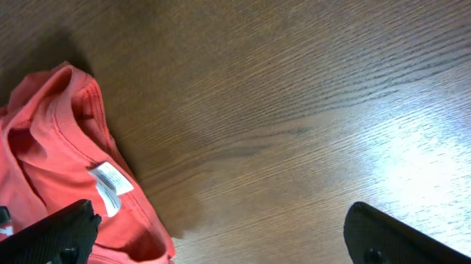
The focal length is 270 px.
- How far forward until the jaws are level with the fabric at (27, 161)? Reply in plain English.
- Looks like 102 mm.
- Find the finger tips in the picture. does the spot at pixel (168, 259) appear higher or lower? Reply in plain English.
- The spot at pixel (168, 259) is lower in the picture.
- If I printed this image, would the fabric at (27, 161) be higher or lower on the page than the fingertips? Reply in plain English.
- In the image, the fabric at (27, 161) appears higher than the fingertips.
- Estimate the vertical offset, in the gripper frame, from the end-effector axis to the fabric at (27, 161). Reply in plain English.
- It's 48 mm down in the gripper's frame.
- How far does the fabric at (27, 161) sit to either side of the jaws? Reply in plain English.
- Roughly 151 mm left.
